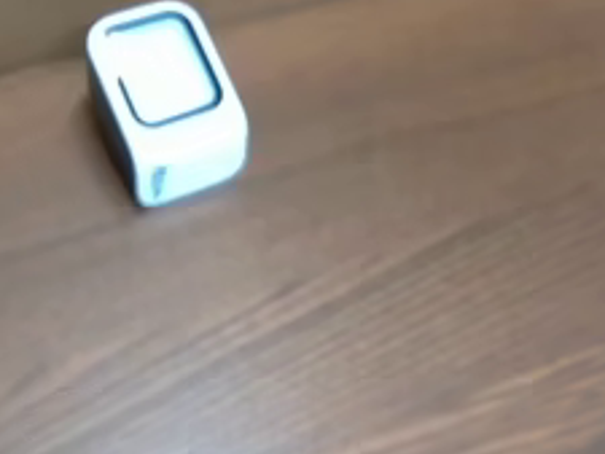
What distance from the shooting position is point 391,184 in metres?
0.697

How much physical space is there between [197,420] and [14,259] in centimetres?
17.0

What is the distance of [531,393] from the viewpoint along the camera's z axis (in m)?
0.618

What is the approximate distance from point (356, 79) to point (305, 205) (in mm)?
145

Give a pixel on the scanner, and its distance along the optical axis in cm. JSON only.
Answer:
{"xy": [168, 103], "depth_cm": 60.8}

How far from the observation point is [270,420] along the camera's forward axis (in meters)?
0.568

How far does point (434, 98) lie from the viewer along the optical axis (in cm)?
75.8

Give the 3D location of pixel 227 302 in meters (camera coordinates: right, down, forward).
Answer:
(-0.054, 0.052, 0.609)

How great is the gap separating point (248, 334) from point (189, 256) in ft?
0.236

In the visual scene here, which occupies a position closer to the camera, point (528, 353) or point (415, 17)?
point (528, 353)

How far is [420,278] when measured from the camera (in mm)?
652

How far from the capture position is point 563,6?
33.87 inches

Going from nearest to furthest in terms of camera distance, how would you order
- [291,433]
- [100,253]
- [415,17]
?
[291,433]
[100,253]
[415,17]

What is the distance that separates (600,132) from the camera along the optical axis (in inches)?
30.38

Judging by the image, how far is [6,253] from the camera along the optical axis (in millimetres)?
594

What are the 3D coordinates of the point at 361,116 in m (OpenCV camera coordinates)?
(0.047, -0.091, 0.730)

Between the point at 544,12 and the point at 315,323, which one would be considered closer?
the point at 315,323

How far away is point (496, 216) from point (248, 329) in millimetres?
223
